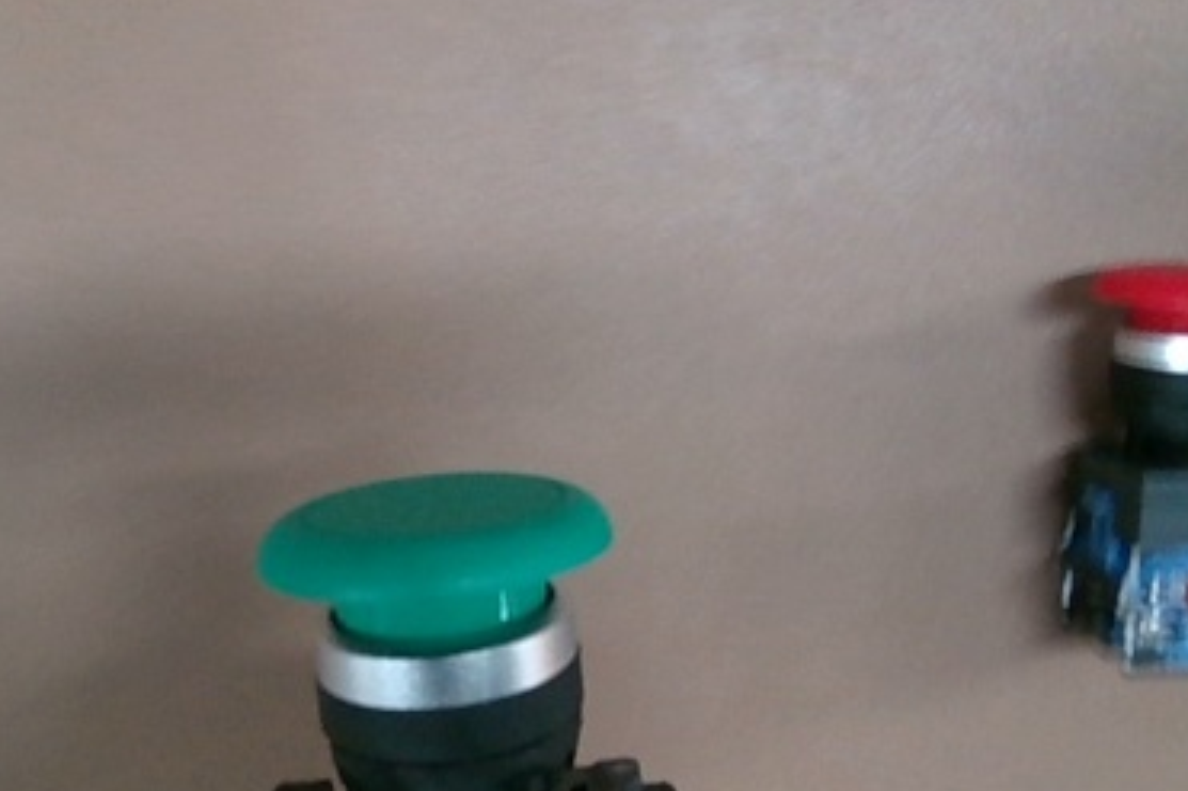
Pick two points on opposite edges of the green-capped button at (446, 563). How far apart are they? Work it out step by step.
Actual span ≈ 3.6 cm
Edges: (264, 577), (599, 553)
Apparent span = √((599 − 264)² + (577 − 553)²) = 336 px
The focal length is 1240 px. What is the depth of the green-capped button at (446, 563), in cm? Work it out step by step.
Depth = focal length × actual span ÷ apparent span = 1240 × 3.6 ÷ 336 = 13.3 cm
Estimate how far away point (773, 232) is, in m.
0.25
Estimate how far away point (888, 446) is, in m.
0.26
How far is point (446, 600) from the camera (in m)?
0.13
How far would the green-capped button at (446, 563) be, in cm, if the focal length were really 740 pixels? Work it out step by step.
Depth = focal length × actual span ÷ apparent span = 740 × 3.6 ÷ 336 = 7.9 cm
